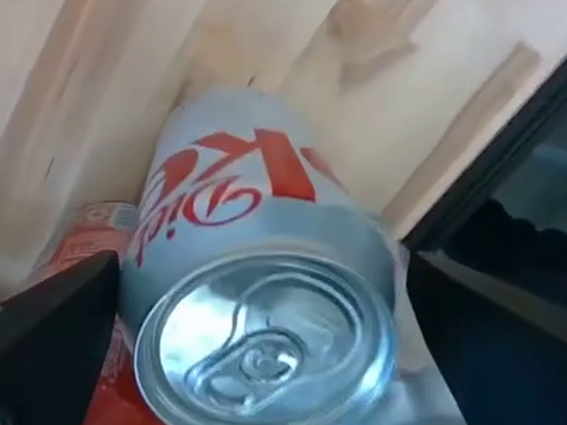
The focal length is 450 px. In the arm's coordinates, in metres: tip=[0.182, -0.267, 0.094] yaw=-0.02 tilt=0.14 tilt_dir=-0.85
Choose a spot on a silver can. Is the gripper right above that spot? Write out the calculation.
Silver can: at (262, 283)
Where the gripper would land: (267, 269)
Offset right in the image ≈ -0.004 m
Offset up in the image ≈ 0.010 m, ignoring height (the point only appears below the landing spot because of the viewpoint)
Image right, in the arm's axes = (cos(yaw), sin(yaw)) = (cos(-0.02), sin(-0.02)) = (1.000, -0.020)
Image up, in the arm's axes = (-sin(yaw), cos(yaw)) = (0.020, 1.000)
Move = offset right × image right + offset up × image up = -0.004 × (1.000, -0.020) + 0.010 × (0.020, 1.000) = (-0.004, 0.010) m
New position = tip + move = (0.182, -0.267) + (-0.004, 0.010) = (0.178, -0.257) m
Length of the move = √((-0.004)² + 0.010²) = 0.011 m
Lined up (within 0.02 m)? 0.011 < 0.02, so yes
